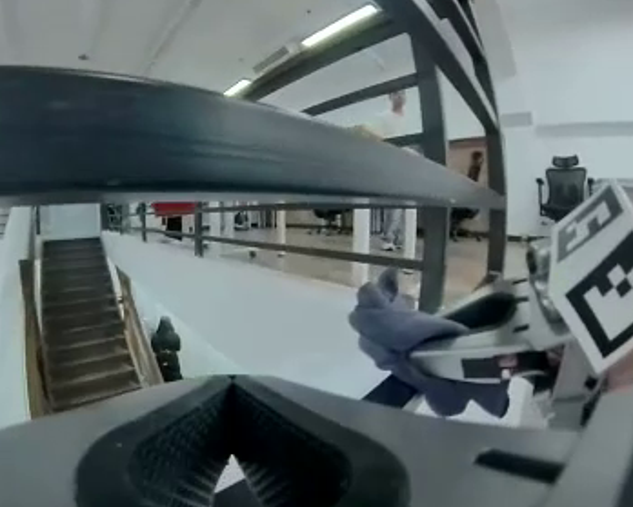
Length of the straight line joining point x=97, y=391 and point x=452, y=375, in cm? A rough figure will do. 407 centimetres or so.
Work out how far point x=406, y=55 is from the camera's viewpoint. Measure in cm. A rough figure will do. Approximately 405 centimetres.
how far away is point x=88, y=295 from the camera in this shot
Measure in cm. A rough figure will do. Point x=88, y=295 sits about 341 centimetres away.
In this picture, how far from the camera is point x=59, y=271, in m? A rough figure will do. Around 3.33 metres.
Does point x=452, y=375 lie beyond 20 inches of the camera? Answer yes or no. No
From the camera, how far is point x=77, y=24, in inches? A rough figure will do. Looks like 95 inches.
